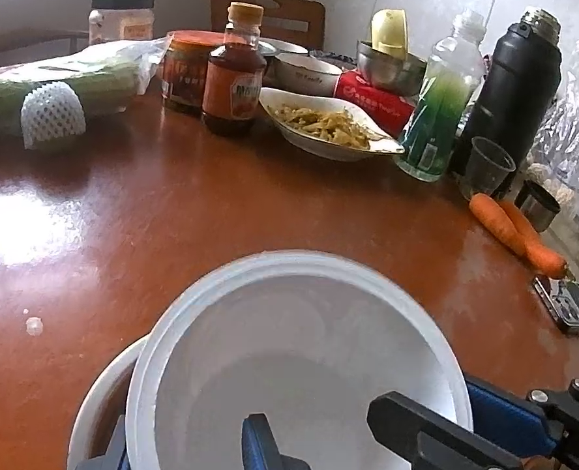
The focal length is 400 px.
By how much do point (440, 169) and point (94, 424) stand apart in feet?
1.58

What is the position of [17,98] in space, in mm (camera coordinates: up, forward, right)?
(150, 311, -249)

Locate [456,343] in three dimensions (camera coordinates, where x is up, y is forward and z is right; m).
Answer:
(-0.075, 0.283, 0.132)

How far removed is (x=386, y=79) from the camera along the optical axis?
1.747 feet

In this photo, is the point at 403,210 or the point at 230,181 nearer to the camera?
the point at 230,181

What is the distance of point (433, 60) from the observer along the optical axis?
426 millimetres

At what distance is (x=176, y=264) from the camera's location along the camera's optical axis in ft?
0.85

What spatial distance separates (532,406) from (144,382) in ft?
0.41

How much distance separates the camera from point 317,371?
0.15m

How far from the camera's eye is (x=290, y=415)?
0.14m

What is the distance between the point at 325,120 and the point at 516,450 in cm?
42.6

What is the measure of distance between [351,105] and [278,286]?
0.48 m

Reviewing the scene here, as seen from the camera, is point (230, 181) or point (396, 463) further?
point (230, 181)

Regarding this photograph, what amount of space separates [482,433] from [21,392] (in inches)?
8.28

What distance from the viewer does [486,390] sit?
11.8 centimetres

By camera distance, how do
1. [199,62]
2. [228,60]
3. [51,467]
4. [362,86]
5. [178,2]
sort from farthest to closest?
1. [178,2]
2. [362,86]
3. [199,62]
4. [228,60]
5. [51,467]

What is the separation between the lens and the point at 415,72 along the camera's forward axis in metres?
0.52

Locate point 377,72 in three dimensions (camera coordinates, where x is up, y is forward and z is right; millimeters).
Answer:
(233, 531, 133)

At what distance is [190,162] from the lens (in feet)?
1.22

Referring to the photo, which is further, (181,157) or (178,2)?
(178,2)

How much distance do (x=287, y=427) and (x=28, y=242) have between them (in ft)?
0.72

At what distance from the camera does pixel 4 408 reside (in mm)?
147

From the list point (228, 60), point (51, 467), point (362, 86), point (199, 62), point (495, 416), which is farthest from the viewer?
point (362, 86)
